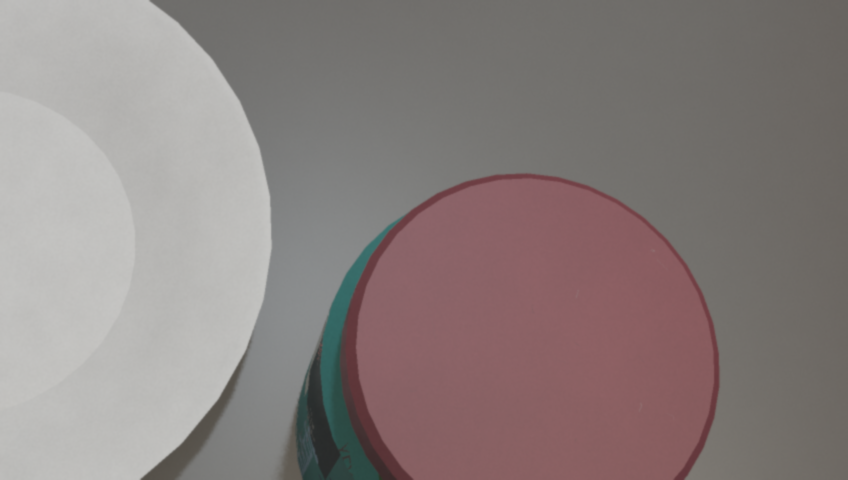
**I'd like to know the distance between the spot at pixel column 669, row 403 and the spot at pixel column 166, row 221. Answer in centimeters. No need to be exact.**
roughly 16 centimeters

**What's the camera depth reading for the spot at pixel column 145, row 2? Answer in centimeters. No need to be exact.**
I'd estimate 39 centimeters.

**How far back from the lens is the spot at pixel column 0, row 1? Answer in centimeters. No need to be exact.**
Close to 39 centimeters.

**need distance the spot at pixel column 0, row 1 to the spot at pixel column 182, row 118
Answer in centimeters. No need to be exact.**
My estimate is 6 centimeters.

